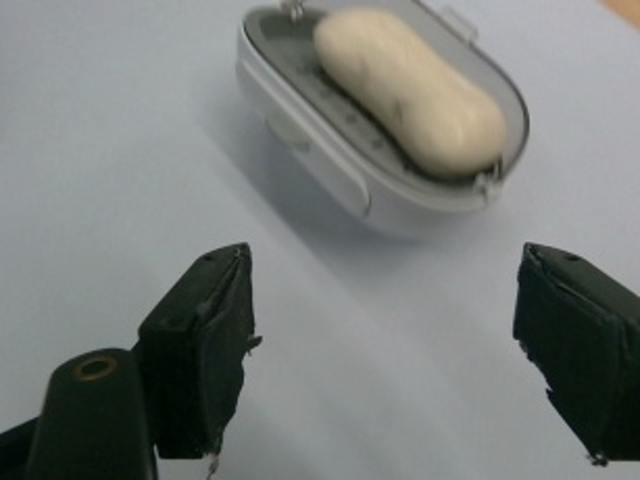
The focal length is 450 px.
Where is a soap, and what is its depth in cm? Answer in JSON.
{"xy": [438, 113], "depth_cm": 17.1}
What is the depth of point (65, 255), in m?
0.20
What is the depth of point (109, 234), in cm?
20.7
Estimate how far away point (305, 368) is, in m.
0.19
